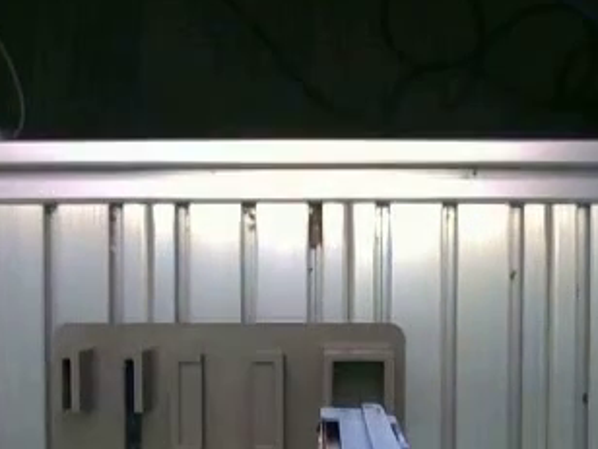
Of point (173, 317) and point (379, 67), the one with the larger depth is point (379, 67).
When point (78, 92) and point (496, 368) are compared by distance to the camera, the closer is point (496, 368).
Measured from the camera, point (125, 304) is forty-six centimetres away.
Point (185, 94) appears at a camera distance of one hundred thirty-two centimetres.
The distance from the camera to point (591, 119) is one hundred twenty-seven centimetres.
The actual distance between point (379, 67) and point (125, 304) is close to ninety-two centimetres.
